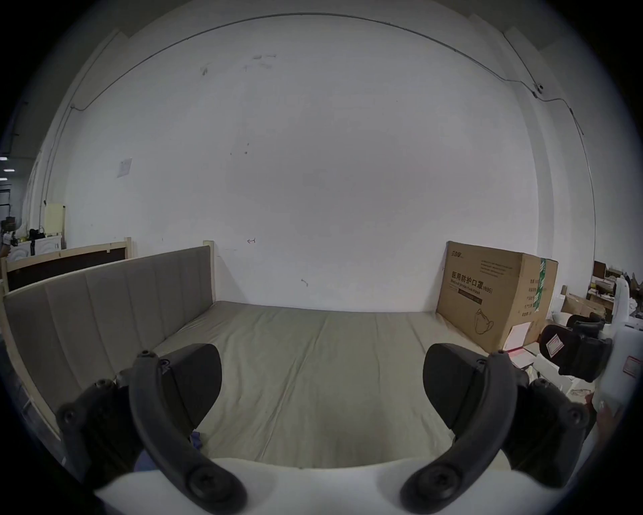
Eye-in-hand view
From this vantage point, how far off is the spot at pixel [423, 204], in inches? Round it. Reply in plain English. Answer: The estimated depth of the spot at pixel [423, 204] from the camera is 42in.
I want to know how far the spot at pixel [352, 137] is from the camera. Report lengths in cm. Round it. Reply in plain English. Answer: The spot at pixel [352, 137] sits 100cm from the camera.
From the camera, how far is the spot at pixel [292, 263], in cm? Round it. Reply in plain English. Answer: The distance from the camera to the spot at pixel [292, 263] is 110cm.
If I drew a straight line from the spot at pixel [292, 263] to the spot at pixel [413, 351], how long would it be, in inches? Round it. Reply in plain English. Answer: The estimated distance from the spot at pixel [413, 351] to the spot at pixel [292, 263] is 31in.
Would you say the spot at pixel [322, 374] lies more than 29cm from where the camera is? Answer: yep
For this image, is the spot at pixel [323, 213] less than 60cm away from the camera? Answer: nope
